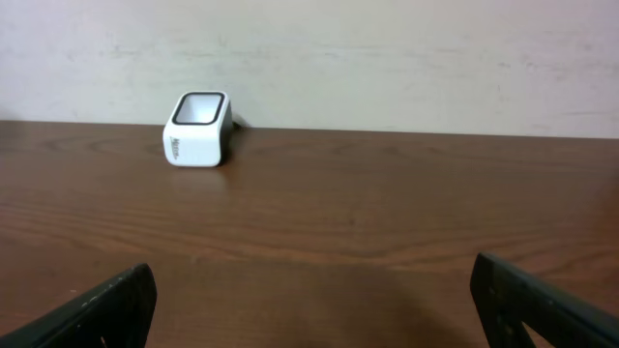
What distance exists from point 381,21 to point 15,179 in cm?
62.1

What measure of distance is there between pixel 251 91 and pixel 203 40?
119 mm

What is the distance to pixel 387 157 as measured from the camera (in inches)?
20.37

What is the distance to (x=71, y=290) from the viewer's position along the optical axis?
0.300 metres

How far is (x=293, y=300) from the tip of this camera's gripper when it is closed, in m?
0.211

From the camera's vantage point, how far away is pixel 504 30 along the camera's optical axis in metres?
0.492

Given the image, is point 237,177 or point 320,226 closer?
point 320,226

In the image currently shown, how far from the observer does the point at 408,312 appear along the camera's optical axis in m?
0.274

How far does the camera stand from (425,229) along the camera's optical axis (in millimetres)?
367

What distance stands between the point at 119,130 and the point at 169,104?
11.8 centimetres

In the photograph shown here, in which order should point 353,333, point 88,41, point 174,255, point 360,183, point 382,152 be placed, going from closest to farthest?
point 353,333 < point 174,255 < point 360,183 < point 382,152 < point 88,41

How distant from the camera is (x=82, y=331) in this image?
0.214 ft

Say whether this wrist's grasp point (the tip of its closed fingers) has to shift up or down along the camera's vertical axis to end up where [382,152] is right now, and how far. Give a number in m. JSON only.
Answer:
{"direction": "up", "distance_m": 0.070}

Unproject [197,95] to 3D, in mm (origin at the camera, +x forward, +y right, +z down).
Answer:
(524, -182, -130)

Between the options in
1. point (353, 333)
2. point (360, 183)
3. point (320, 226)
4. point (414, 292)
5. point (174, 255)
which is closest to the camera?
point (353, 333)

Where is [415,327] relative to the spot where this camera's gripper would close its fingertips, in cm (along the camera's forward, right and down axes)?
(16.8, 9.2, 9.5)

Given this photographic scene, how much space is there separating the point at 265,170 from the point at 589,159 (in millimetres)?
522

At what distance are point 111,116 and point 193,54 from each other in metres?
0.238

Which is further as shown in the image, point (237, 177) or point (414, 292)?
point (237, 177)

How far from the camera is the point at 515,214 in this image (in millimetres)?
387

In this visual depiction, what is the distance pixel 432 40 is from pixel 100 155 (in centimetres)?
59.4

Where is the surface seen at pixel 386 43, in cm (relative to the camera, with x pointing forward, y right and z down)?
(52.1, 13.3, -21.5)

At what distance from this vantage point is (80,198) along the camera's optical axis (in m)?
0.428

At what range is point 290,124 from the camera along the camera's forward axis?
61.4 cm

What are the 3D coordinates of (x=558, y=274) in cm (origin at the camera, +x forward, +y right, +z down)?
(30.6, 24.8, 10.0)

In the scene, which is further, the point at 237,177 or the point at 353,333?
the point at 237,177

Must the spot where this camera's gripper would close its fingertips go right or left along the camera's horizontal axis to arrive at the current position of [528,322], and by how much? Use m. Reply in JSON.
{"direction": "right", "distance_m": 0.051}
